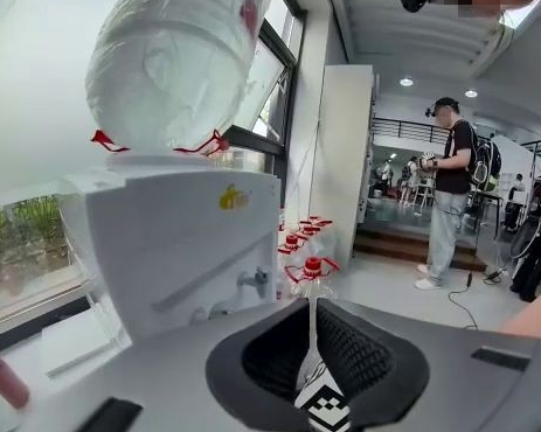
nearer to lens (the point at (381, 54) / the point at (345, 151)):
point at (345, 151)
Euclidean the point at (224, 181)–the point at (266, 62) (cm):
149.7
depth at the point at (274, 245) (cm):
36.9
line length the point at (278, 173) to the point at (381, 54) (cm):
247.4
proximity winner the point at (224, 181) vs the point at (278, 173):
point at (224, 181)
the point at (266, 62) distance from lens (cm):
114.0
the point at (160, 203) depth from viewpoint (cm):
13.5
